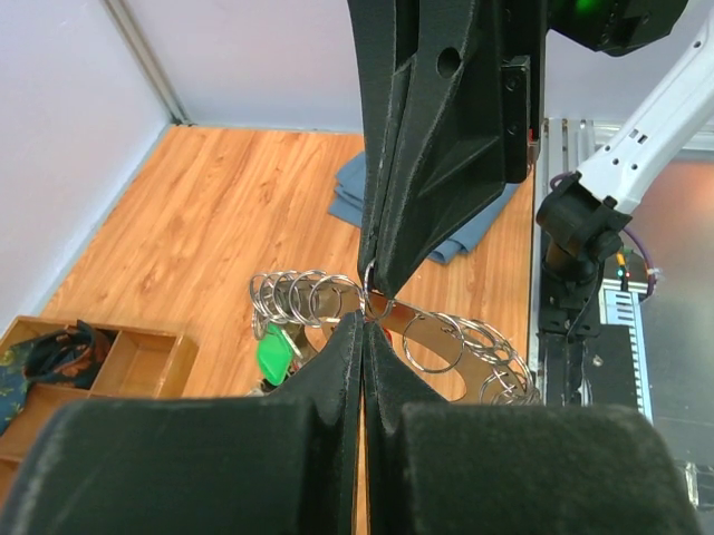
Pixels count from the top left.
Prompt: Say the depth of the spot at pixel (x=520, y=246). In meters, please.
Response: Its depth is about 0.613m.

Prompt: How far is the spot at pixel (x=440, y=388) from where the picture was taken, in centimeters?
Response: It's 51.7cm away.

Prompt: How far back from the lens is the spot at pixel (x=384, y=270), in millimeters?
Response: 150mm.

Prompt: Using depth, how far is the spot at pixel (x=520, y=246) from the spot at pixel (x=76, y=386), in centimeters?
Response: Around 60.5cm, point to point.

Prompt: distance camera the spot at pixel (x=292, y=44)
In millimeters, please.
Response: It's 744mm away.

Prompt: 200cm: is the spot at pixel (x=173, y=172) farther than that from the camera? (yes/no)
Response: no

